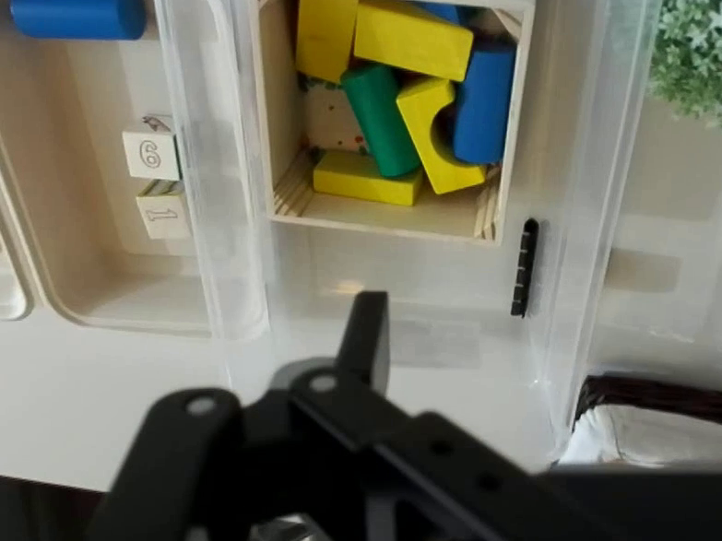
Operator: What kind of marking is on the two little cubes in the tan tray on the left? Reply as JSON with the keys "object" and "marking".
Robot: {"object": "little cubes", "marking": "outlined numerals"}
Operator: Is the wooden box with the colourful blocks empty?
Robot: No, it has several blocks in it.
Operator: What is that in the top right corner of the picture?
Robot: Leafy green plant
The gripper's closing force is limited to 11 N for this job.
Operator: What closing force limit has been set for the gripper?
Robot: The gripper's closing force is limited to 11 N.
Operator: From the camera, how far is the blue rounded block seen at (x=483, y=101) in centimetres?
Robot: about 35 cm
